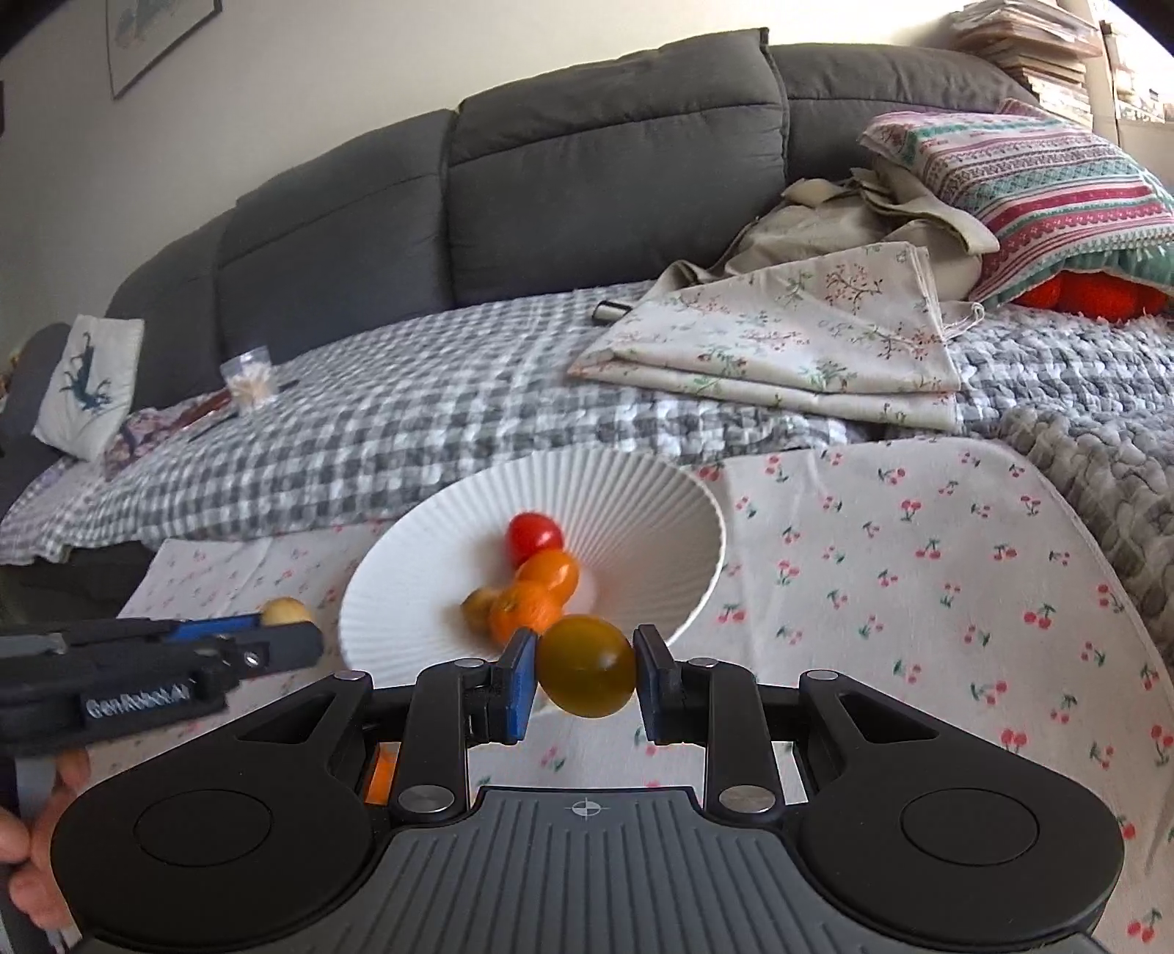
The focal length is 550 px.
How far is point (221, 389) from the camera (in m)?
1.027
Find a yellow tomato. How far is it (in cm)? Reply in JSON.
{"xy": [588, 665], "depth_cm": 12.7}
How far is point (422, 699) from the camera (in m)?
0.081
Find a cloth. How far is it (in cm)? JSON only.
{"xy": [918, 573], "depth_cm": 25.4}
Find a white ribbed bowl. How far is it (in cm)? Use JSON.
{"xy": [624, 492], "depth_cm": 34.6}
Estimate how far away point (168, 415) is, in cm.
88.2
